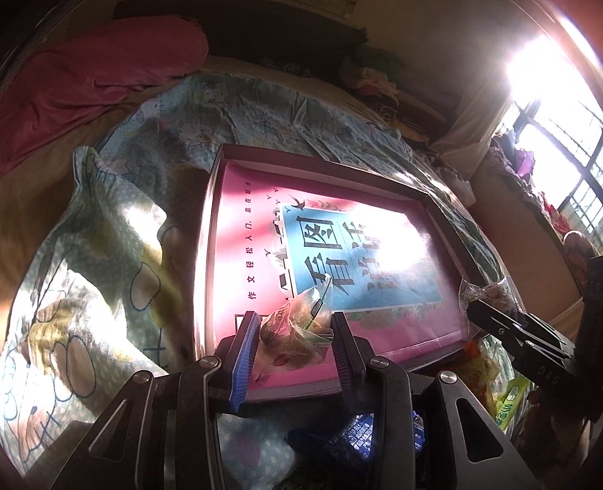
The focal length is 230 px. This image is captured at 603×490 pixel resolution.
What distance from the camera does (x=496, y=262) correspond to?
32.7 centimetres

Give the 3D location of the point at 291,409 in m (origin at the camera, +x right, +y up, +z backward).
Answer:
(-0.002, -0.080, -0.105)

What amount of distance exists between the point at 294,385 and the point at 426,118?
76.97 inches

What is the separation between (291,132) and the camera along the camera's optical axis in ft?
1.168

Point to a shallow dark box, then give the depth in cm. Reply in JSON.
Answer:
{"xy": [447, 233], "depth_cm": 27.9}

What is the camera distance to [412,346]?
0.543ft

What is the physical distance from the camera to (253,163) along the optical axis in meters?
0.233

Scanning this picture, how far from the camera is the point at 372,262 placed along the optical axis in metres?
0.211

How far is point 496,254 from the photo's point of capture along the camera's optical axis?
400 mm

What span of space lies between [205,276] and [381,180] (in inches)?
9.94

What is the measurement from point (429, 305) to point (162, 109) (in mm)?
490

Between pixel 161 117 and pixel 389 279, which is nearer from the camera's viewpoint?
pixel 389 279

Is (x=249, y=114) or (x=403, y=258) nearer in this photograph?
(x=403, y=258)

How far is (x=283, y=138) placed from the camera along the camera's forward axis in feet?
1.103

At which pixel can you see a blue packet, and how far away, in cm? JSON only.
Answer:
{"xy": [362, 434], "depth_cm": 9.0}

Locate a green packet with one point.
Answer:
(508,398)

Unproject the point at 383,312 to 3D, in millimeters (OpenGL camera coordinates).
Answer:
(71, -44, -179)

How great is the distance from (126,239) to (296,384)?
142 millimetres

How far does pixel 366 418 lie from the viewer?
0.322 ft

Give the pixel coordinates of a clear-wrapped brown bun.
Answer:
(291, 333)

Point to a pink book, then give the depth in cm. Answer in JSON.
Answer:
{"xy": [245, 241], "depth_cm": 17.9}

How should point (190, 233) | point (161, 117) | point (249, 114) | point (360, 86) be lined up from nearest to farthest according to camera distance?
point (190, 233)
point (161, 117)
point (249, 114)
point (360, 86)
